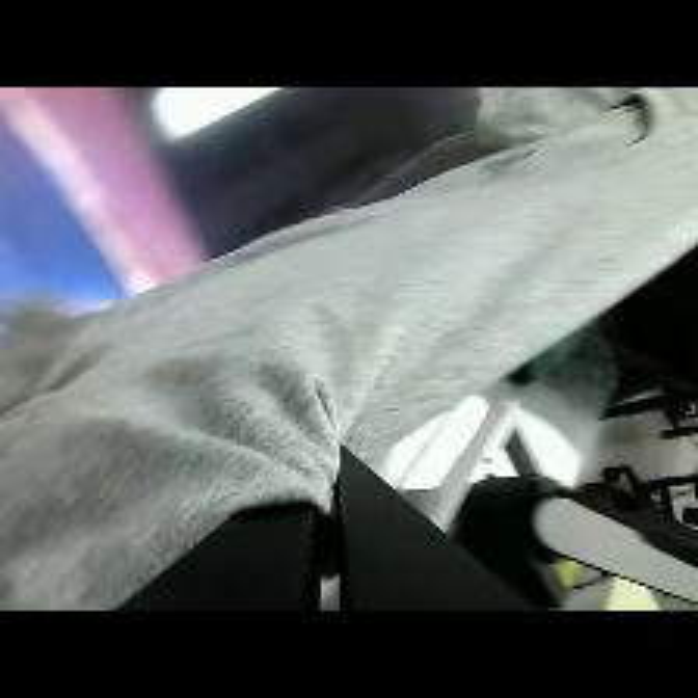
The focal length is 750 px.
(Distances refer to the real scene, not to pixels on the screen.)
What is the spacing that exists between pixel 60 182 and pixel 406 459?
0.418m

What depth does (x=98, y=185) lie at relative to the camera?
1.670ft

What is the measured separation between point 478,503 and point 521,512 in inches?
2.10

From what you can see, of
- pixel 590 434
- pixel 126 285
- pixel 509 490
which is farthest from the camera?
pixel 590 434

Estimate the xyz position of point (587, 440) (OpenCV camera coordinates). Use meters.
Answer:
(0.369, 0.113, 1.054)

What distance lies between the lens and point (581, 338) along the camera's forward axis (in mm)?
1067

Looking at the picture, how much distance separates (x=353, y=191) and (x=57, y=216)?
1.034 feet

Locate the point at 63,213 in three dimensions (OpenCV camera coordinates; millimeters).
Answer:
(-170, -96, 487)

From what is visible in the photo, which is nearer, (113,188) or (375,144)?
(113,188)

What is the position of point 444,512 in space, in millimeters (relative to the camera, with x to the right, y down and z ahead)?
(119, 152, 752)

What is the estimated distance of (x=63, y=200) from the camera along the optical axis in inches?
19.21

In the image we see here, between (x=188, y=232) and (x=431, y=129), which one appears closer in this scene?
(x=188, y=232)

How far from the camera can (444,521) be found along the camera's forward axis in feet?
2.441

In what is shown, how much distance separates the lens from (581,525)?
0.678 meters

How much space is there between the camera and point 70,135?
0.500 meters

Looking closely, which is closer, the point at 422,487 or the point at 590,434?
the point at 422,487

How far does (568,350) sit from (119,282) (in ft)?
2.170

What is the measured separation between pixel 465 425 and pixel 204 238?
1.313ft

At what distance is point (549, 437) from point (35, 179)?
2.347ft

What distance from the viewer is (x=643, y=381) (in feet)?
5.246

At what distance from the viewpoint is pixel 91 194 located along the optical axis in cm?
50.4

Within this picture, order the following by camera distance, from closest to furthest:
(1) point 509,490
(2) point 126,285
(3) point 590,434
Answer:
(2) point 126,285, (1) point 509,490, (3) point 590,434

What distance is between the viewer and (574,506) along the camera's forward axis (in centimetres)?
68.8
